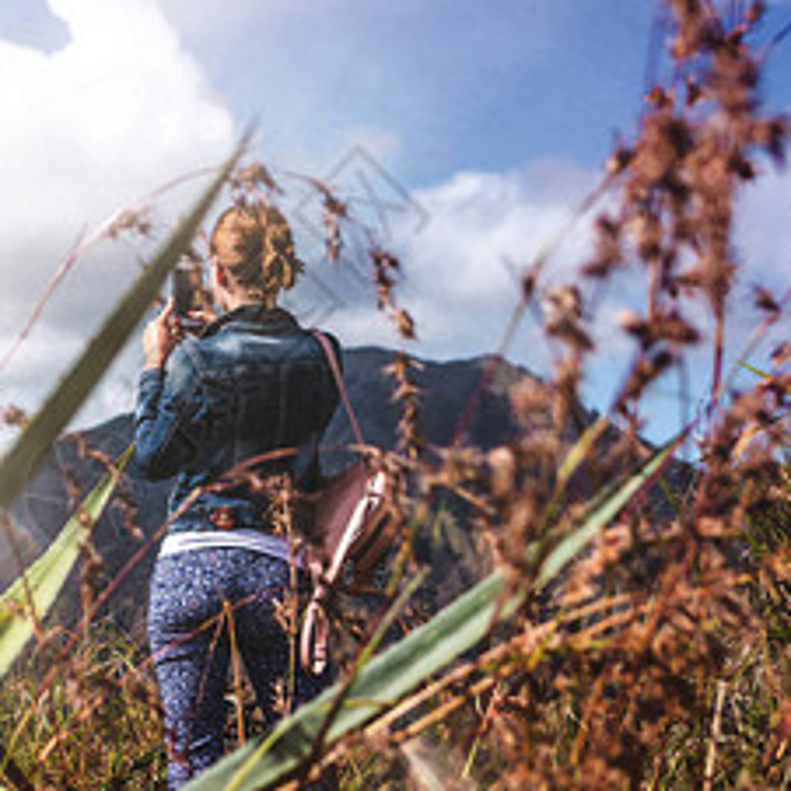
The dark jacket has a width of forty-four centimetres.
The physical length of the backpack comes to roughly sixty-two centimetres.
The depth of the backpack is two hundred sixty-one centimetres.
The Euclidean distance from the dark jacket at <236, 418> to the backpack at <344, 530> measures fifty-four centimetres.
